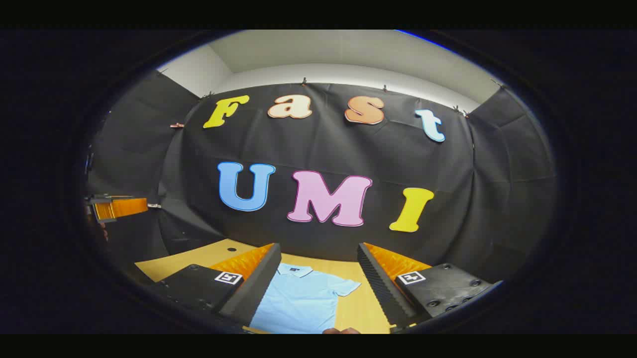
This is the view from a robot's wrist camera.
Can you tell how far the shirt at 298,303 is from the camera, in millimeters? approximately 411 millimeters
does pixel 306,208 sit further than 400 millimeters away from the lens yes
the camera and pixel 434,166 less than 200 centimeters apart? yes
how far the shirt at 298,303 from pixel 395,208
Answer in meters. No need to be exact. approximately 0.66 meters
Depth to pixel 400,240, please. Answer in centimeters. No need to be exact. approximately 75 centimeters
